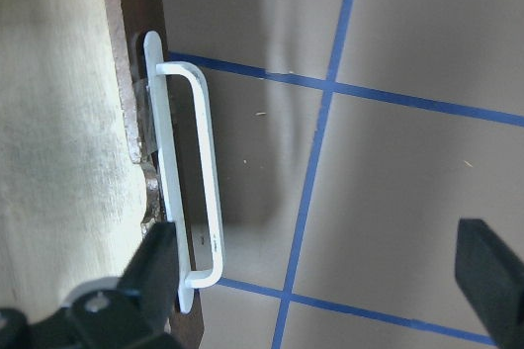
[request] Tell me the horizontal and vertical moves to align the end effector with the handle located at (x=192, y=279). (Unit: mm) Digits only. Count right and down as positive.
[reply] [-80, 112]
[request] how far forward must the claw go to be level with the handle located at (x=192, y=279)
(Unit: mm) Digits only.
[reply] 155
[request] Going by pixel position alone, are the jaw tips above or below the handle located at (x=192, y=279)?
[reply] above
